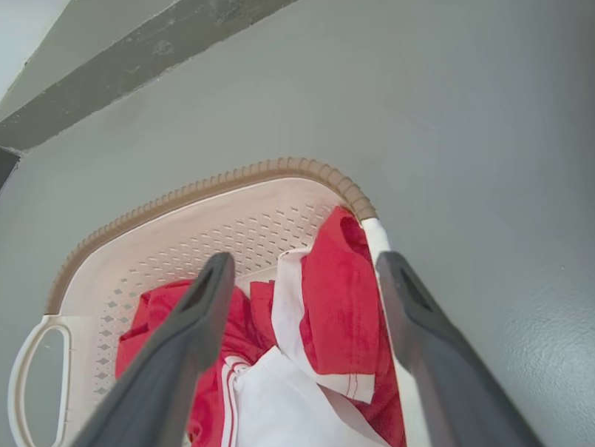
1. Please tell me whether the spot at <111, 416> or the spot at <24, 240> is farther from the camera. Tell me briefly.
The more distant is the spot at <24, 240>.
2. the depth at the spot at <4, 119>? Tell me briefly.
Depth: 641 millimeters.
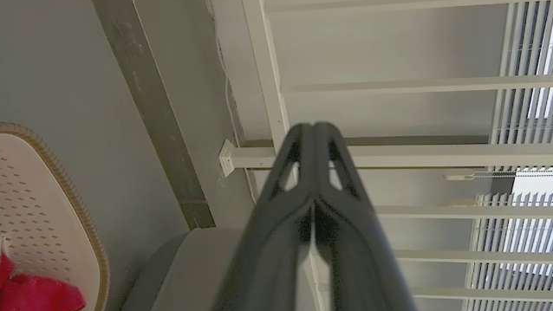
3. Please tell me whether the spot at <495, 29> or the spot at <432, 283> is farther from the camera. Tell me briefly.
The more distant is the spot at <432, 283>.
4. the depth at the spot at <445, 196>? Tell me briefly.
Depth: 1250 millimeters.
